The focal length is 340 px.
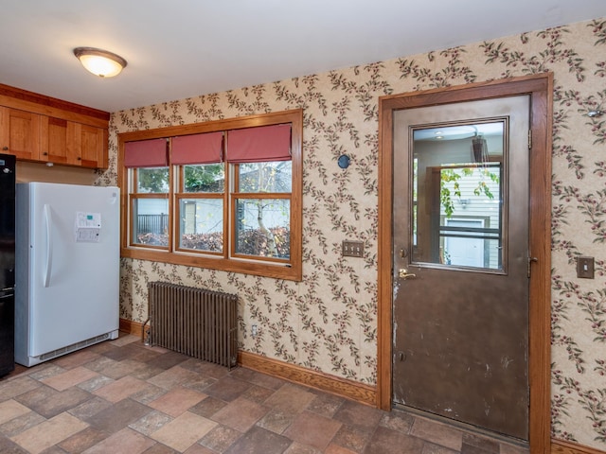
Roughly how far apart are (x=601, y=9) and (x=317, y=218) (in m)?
2.06

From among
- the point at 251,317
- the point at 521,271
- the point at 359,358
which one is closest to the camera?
the point at 521,271

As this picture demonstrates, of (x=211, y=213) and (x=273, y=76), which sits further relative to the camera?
(x=211, y=213)

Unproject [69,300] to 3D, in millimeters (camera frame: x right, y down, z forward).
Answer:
(-2240, 704, 3248)

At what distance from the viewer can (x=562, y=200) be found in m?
1.99

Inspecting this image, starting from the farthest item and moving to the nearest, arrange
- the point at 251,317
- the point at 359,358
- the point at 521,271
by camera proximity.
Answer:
the point at 251,317 → the point at 359,358 → the point at 521,271

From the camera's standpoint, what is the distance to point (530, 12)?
1834 mm

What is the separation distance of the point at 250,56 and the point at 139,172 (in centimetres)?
224

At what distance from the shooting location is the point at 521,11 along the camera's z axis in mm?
1829

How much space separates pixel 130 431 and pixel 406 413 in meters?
1.88

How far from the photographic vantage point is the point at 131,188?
3.96 meters

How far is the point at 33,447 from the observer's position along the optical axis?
6.61ft

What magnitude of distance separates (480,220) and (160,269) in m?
3.10

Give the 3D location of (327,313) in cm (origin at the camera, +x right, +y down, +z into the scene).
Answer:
(19, 70, 272)

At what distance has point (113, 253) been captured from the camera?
3648mm

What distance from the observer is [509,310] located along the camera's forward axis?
2.13m

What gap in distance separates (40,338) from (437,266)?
3.43m

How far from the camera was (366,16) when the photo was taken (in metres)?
1.91

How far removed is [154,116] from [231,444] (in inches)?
125

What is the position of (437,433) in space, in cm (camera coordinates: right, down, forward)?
(89, 136, 222)

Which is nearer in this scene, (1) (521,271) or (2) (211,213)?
(1) (521,271)

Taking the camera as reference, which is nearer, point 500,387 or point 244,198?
point 500,387

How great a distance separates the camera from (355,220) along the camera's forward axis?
259 cm
